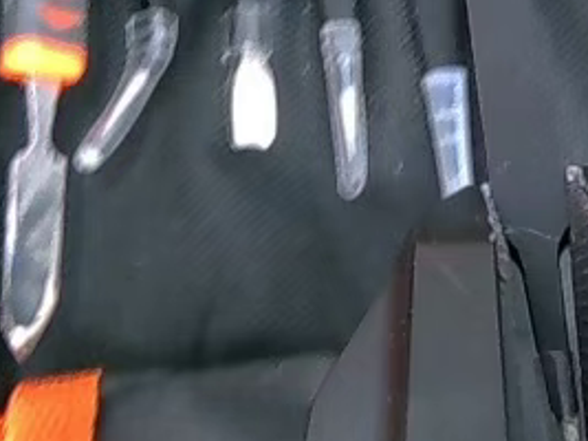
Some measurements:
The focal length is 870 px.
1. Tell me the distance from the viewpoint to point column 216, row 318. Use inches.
approx. 5 in
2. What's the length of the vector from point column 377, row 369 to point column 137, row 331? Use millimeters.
approx. 66 mm
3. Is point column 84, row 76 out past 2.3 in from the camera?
yep
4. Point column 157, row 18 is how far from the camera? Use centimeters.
approx. 14 cm
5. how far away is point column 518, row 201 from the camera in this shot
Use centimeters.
approx. 11 cm
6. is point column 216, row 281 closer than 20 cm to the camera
yep
